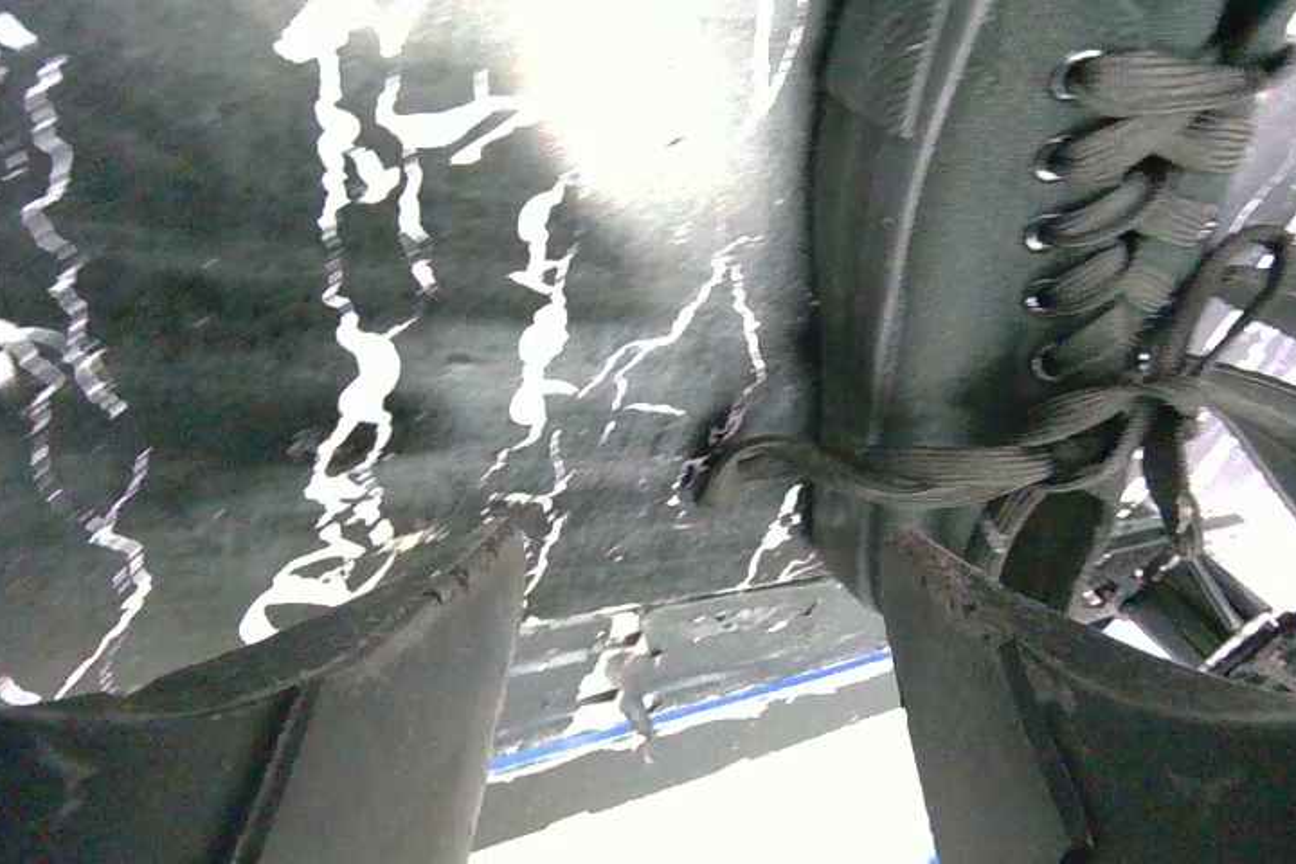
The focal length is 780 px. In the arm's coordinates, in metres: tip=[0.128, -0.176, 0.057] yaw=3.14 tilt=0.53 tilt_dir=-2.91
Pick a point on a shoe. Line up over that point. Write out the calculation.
Shoe: pixel (1035, 135)
Going straight down, the gripper lands at: (605, 400)
Error right in the picture ≈ 0.077 m
Error up in the picture ≈ 0.059 m
Picture right, in the arm's axes = (cos(yaw), sin(yaw)) = (cos(3.14), sin(3.14)) = (-1.000, 0.002)
Picture up, in the arm's axes = (-sin(yaw), cos(yaw)) = (-0.002, -1.000)
Move = error right * picture right + error up * picture up = 0.077 * (-1.000, 0.002) + 0.059 * (-0.002, -1.000) = (-0.077, -0.059) m
Target = tip + move = (0.128, -0.176) + (-0.077, -0.059) = (0.051, -0.235) m
Length of the move = sqrt((-0.077)^2 + (-0.059)^2) = 0.097 m
Lined up already (within 0.02 m)? 0.097 >= 0.02, so no
